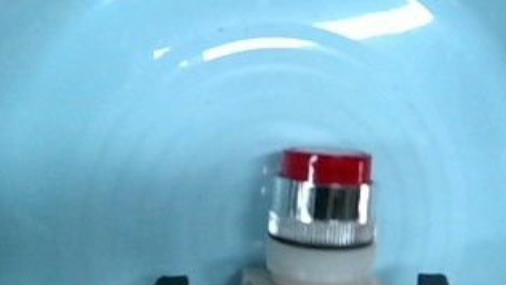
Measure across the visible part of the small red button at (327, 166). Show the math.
Physical span ≈ 2.6 cm
Opposite edges: (282, 164), (370, 169)
Apparent span = √((370 - 282)² + (169 - 164)²) = 88 px
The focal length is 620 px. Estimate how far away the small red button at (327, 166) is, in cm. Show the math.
Depth = focal length · physical span / apparent span = 620 · 2.6 / 88 = 18.3 cm
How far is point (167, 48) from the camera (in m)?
0.193
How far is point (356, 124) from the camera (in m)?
0.207
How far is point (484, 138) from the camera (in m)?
0.214
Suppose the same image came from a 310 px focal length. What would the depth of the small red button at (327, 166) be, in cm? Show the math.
Depth = focal length · physical span / apparent span = 310 · 2.6 / 88 = 9.2 cm
